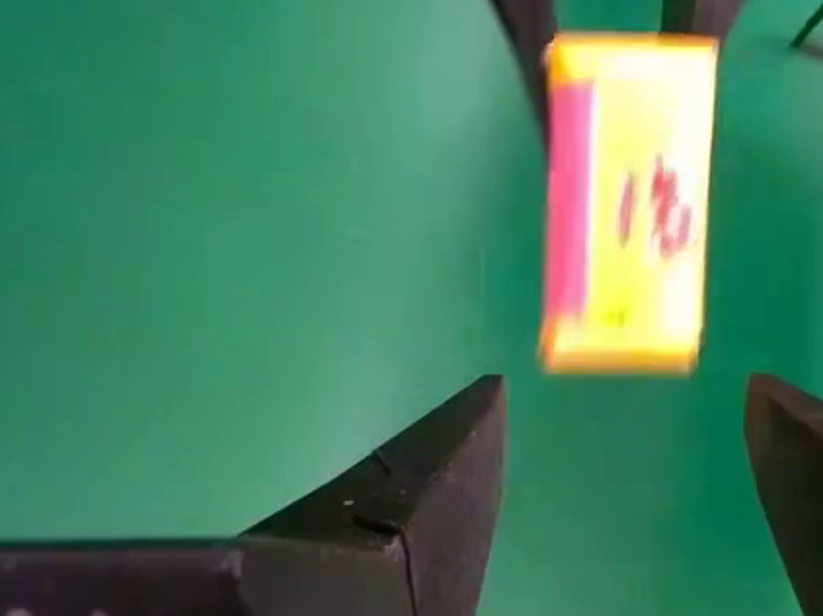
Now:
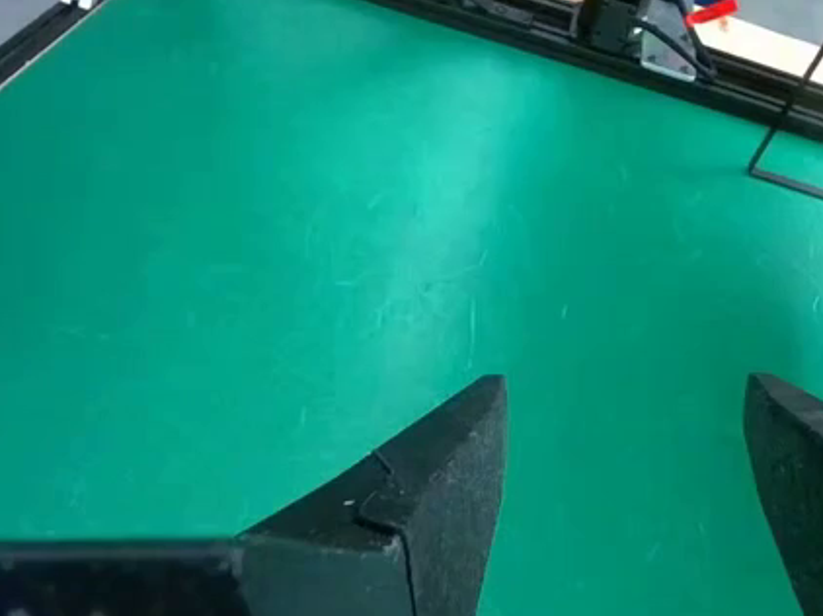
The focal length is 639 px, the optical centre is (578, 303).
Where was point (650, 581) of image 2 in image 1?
[646, 524]
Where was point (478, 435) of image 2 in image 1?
on the gripper
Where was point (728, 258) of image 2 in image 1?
[754, 168]
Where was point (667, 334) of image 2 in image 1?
hidden
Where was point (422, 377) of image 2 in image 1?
[431, 337]
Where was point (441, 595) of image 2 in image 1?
on the gripper
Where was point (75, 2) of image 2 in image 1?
out of view
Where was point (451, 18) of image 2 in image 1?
out of view
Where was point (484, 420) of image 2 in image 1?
on the gripper
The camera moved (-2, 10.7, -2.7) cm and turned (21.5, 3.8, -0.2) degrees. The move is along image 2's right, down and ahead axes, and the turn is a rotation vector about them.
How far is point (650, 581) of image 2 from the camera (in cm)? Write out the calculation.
Match in image 1: (646, 524)
Lens distortion: small
With the camera's turn undone = (646, 524) rotated by (-21.5, -3.8, 0.2) degrees = (613, 848)
Disparity in y = 848 - 581 = 267 px
Pixels from centre = 848 - 303 = 545 px
Depth = (focal length * move down - pixels from centre * move ahead) / disparity = (639 * 10.7 - 545 * (-2.7)) / 267 = (6837.3 - (-1471.5)) / 267 = 8308.8 / 267 = 31.1 cm
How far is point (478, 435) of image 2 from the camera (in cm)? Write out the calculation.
Match in image 1: it moves with the camera, so can't triangulate
Depth by eye ≈ 8.4 cm
